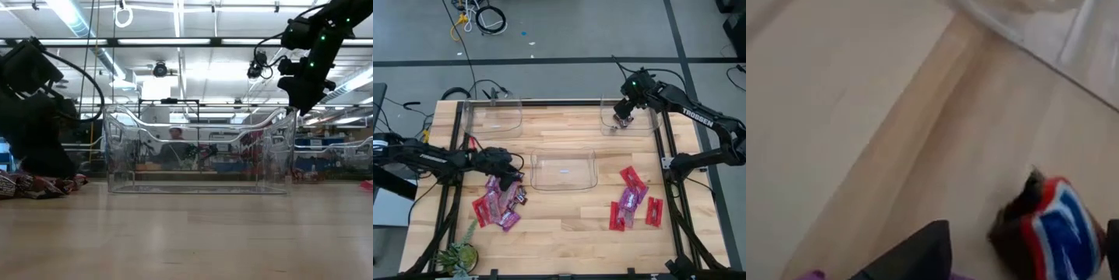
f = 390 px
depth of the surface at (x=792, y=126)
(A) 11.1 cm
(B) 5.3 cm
(A)
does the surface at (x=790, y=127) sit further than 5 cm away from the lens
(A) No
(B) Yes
(B)
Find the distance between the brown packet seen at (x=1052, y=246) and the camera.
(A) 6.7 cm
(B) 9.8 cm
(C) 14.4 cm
(B)
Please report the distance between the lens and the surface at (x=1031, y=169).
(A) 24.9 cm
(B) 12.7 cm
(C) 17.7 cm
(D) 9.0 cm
(B)
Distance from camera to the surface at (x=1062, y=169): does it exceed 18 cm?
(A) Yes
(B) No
(B)
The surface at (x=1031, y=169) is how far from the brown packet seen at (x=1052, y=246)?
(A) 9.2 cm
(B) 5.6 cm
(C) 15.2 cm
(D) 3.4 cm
(D)
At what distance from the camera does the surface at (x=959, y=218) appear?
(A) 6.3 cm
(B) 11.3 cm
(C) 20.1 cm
(B)
